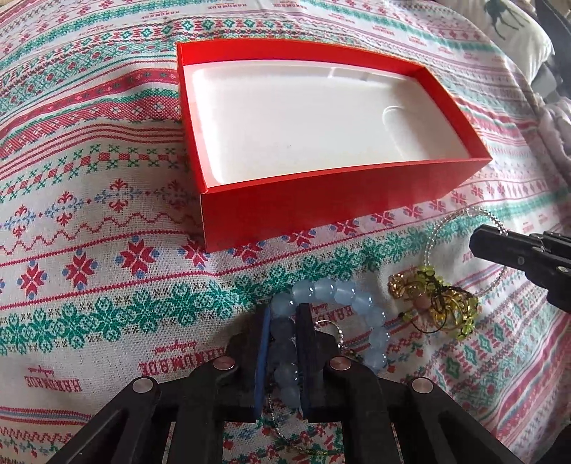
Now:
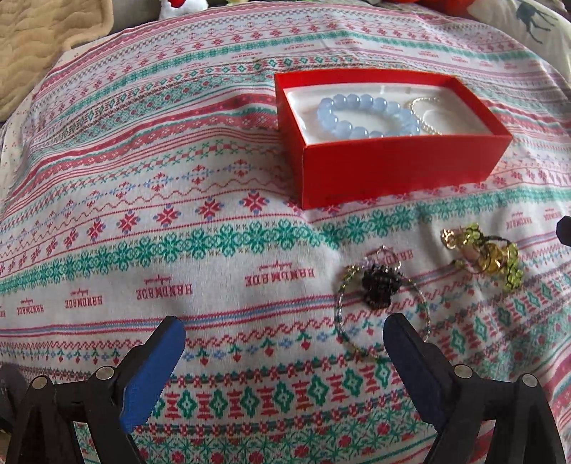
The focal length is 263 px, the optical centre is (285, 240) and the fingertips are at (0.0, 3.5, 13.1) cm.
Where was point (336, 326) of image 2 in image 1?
[260, 418]
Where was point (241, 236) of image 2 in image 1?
[125, 312]
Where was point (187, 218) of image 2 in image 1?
[55, 285]
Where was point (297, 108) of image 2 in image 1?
[207, 98]
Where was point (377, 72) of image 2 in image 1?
[322, 47]
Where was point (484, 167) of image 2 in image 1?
[446, 184]
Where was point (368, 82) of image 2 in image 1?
[310, 60]
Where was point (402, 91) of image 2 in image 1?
[356, 77]
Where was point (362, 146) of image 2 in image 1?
[287, 183]
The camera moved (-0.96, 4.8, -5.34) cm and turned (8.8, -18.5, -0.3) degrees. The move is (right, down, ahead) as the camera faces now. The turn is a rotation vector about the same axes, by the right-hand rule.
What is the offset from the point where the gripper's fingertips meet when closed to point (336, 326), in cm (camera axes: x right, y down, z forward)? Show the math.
In image 1: (260, 418)
Lens distortion: too large to triangulate
Depth ≈ 14.0 cm
Right of the camera ≈ 2.9 cm
Down from the camera ≈ 4.9 cm
Offset = (right, down, depth) - fingertips = (2.9, 4.9, 14.0) - (0.0, 3.5, 13.1) = (2.9, 1.4, 0.9) cm
If I closed now, would that point be between the fingertips? maybe
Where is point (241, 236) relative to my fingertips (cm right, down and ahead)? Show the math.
In image 1: (125, 312)
Lens distortion: large, but it has little effect on this depth
Without the rotation = (125, 312) rotated by (-8.8, 18.5, 0.3) degrees = (220, 345)
Disparity in y = 345 - 236 = 109 px
Pixels from centre = 345 - 240 = 105 px
Depth = (focal length × move down - pixels from centre × move ahead) / disparity = (263 × 4.8 - 105 × (-5.34)) / 109 = (1262.4 - (-560.7)) / 109 = 1823.1 / 109 = 16.7 cm
Right of the camera = (x - centre x) × depth / focal length = (241 - 285) × 16.7 / 263 = -2.8 cm
Down from the camera = (y - centre y) × depth / focal length = (236 - 240) × 16.7 / 263 = -0.3 cm
Offset = (right, down, depth) - fingertips = (-2.8, -0.3, 16.7) - (0.0, 3.5, 13.1) = (-2.8, -3.8, 3.6) cm
If I closed now, would that point be between the fingertips? no
